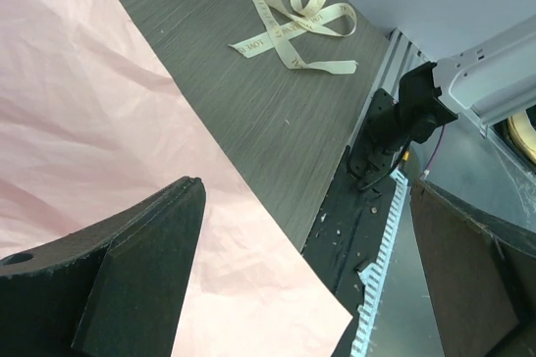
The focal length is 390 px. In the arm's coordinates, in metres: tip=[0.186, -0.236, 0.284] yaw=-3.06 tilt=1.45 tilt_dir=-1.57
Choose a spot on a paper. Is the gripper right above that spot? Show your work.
Paper: pixel (99, 127)
Spot straight below the gripper: (140, 290)
Offset right in the image ~ -0.073 m
Offset up in the image ~ 0.093 m
Image right, in the arm's axes = (cos(yaw), sin(yaw)) = (cos(-3.06), sin(-3.06)) = (-0.997, -0.082)
Image up, in the arm's axes = (-sin(yaw), cos(yaw)) = (0.082, -0.997)
Move = offset right * image right + offset up * image up = -0.073 * (-0.997, -0.082) + 0.093 * (0.082, -0.997) = (0.080, -0.087) m
Goal = tip + move = (0.186, -0.236) + (0.080, -0.087) = (0.266, -0.323) m
Distance to move = sqrt(0.080**2 + (-0.087)**2) = 0.118 m
Lined up (within 0.02 m)? 0.118 >= 0.02, so no
